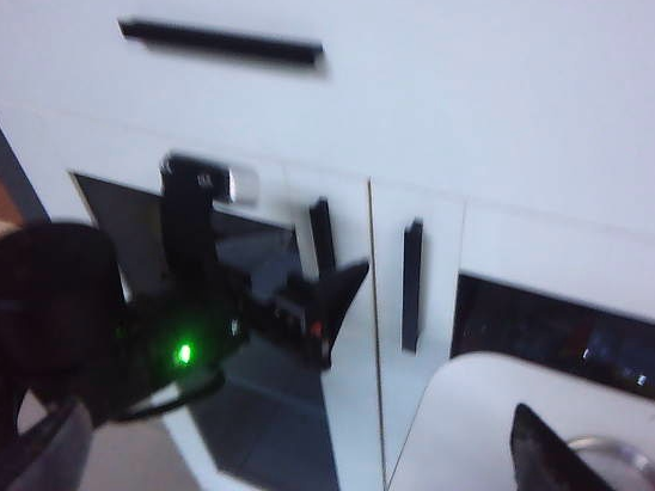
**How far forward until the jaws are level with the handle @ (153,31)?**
30.8 centimetres

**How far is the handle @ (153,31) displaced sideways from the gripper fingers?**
Left by 12.6 centimetres

